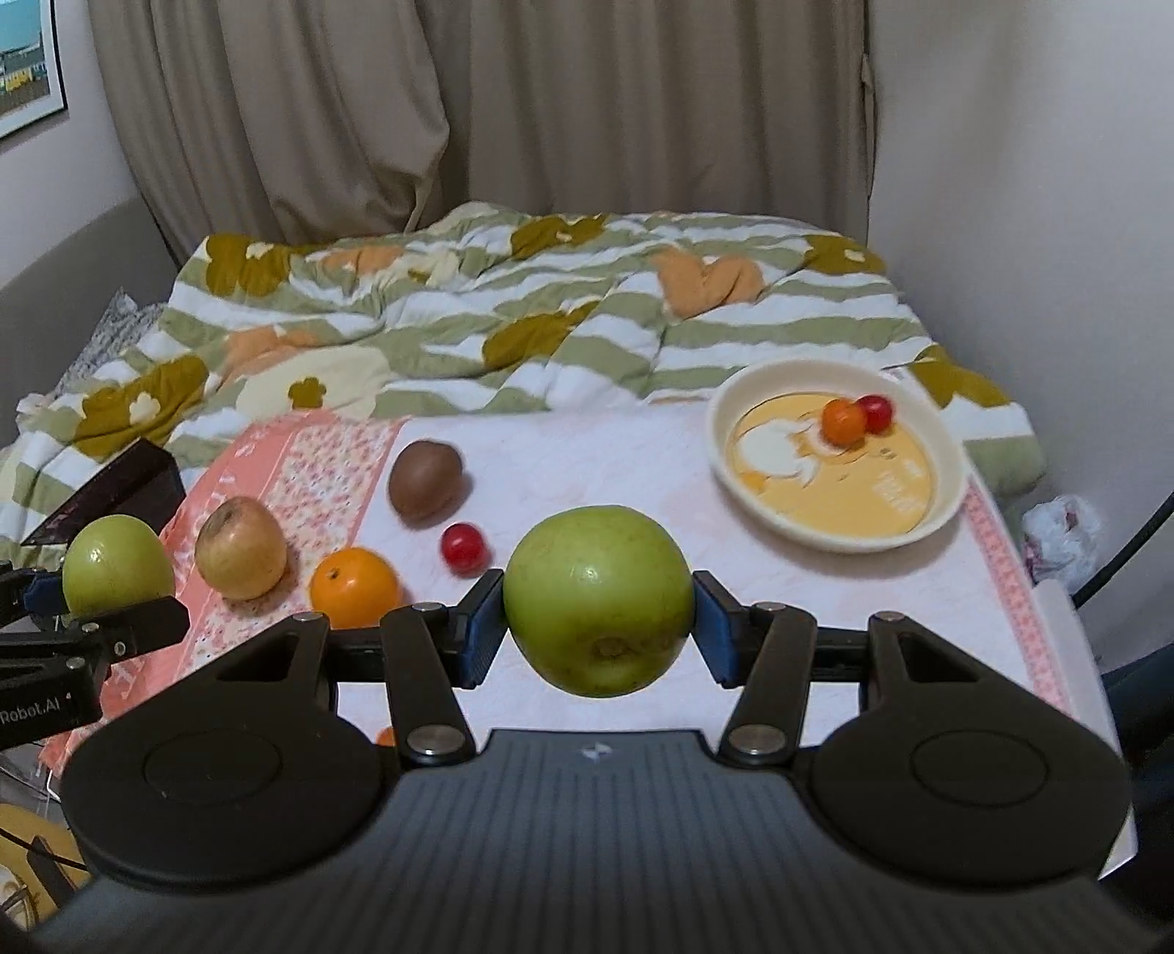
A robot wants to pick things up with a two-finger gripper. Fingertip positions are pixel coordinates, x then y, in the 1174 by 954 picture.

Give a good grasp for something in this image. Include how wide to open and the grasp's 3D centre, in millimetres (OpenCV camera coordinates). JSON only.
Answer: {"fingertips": [[200, 593], [286, 514]], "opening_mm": 90, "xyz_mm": [-247, 72, 324]}

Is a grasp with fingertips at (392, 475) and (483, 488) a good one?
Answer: Yes

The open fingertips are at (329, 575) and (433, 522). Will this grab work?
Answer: No

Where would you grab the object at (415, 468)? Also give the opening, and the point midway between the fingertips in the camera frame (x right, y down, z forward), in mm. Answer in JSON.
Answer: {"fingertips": [[379, 511], [480, 470]], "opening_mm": 82, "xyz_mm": [-120, 28, 388]}

